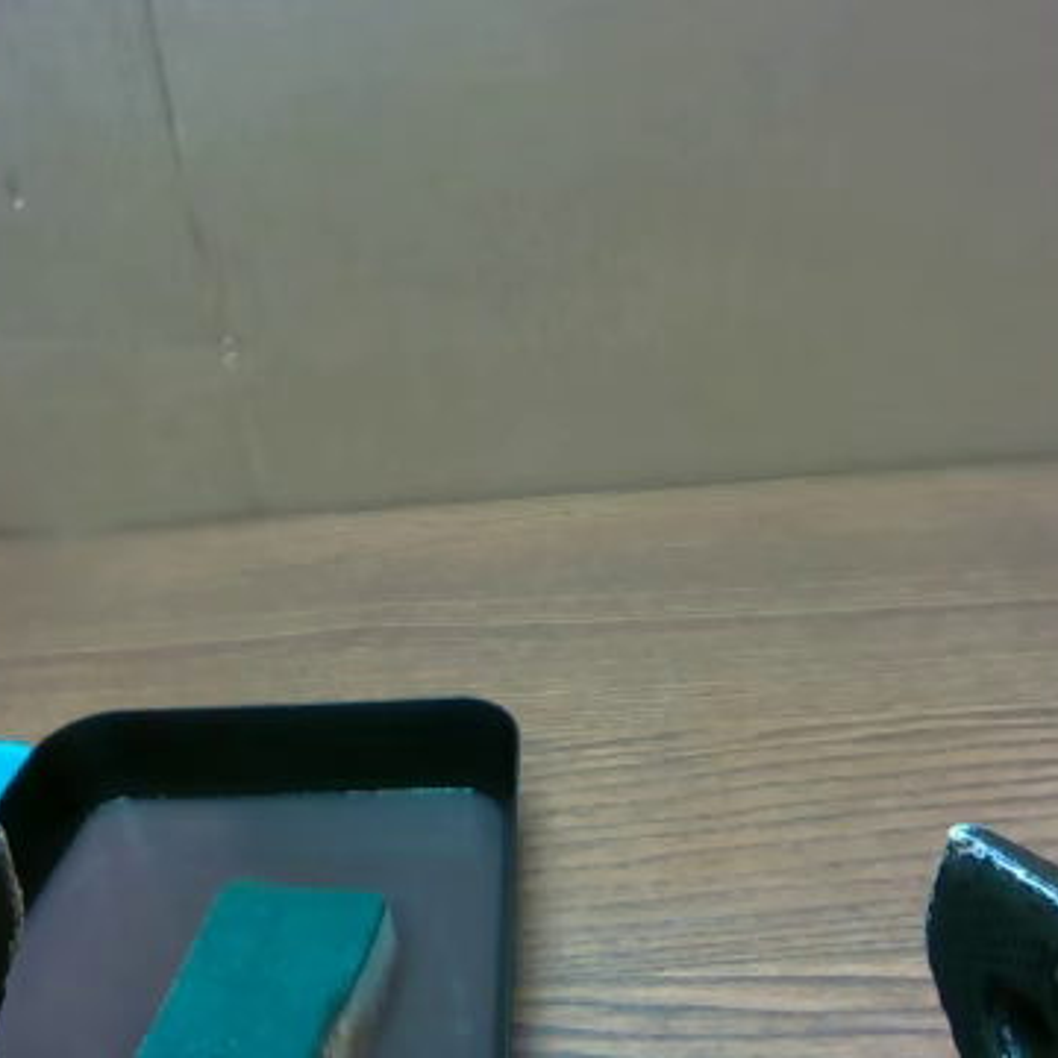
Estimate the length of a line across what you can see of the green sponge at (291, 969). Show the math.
True size ~ 6.1 cm
Endpoints: (180, 969), (389, 969)
Apparent size = 389 - 180 = 209 px
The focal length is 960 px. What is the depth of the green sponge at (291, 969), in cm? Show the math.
Distance = focal length * true size / apparent size = 960 * 6.1 / 209 = 28.0 cm
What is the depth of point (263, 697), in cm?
45.3
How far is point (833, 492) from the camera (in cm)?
58.7
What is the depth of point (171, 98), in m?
0.536
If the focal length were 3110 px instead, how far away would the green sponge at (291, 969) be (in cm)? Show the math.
Distance = focal length * true size / apparent size = 3110 * 6.1 / 209 = 90.8 cm
